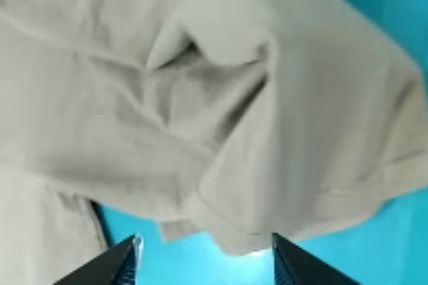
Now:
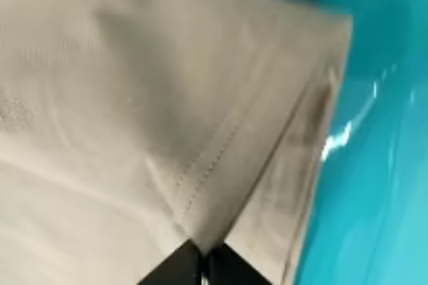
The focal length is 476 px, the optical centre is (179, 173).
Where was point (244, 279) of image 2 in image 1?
on the gripper
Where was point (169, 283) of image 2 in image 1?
on the gripper
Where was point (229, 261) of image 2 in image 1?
on the gripper
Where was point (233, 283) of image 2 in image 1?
on the gripper
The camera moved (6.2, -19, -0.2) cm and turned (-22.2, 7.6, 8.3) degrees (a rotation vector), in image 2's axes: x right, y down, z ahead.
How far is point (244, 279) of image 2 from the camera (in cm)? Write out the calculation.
In image 1: it moves with the camera, so can't triangulate
Depth ≈ 12.9 cm
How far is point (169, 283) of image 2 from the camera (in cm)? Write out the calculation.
In image 1: it moves with the camera, so can't triangulate
Depth ≈ 12.5 cm
